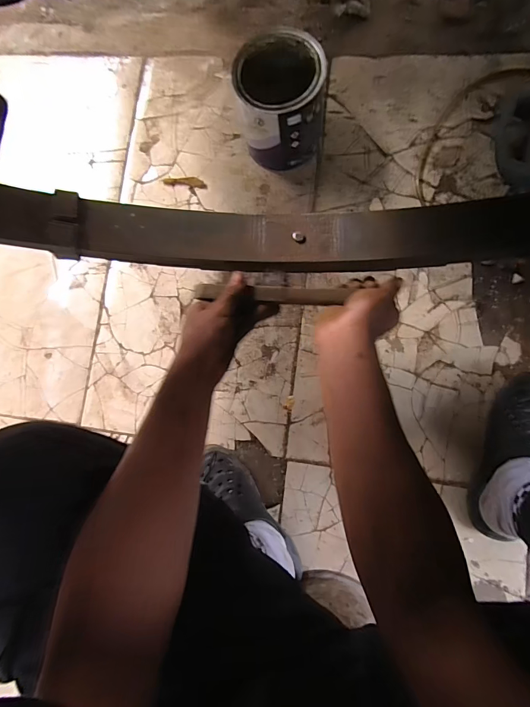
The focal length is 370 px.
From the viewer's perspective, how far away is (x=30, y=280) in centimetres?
74.1

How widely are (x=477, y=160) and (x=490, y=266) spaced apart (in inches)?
7.57

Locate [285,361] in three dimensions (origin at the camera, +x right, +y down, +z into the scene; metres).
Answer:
(0.038, 0.015, 0.675)

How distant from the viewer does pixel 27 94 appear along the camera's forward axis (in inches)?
28.18

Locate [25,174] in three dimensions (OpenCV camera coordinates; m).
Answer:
(-0.448, -0.334, 0.684)

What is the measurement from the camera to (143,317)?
28.07 inches

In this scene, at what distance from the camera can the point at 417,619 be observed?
0.283m

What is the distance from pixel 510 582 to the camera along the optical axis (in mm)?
572

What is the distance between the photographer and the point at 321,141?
0.694 m

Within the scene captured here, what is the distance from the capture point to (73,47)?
754 millimetres

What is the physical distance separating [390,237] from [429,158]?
1.170 feet

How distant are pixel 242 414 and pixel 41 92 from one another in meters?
0.743

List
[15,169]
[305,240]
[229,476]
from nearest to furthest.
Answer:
1. [305,240]
2. [229,476]
3. [15,169]

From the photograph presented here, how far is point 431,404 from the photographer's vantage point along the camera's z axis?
0.631 meters

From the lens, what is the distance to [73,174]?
72.5cm

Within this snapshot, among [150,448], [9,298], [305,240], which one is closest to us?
[150,448]

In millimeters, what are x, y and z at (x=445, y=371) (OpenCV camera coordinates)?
(315, 31, 638)

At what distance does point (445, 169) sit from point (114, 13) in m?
0.736

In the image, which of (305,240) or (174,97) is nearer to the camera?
(305,240)

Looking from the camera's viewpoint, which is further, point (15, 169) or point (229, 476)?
point (15, 169)

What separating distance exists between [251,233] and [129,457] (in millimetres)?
285

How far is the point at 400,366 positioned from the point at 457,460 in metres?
0.180

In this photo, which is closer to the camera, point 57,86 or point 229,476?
point 229,476
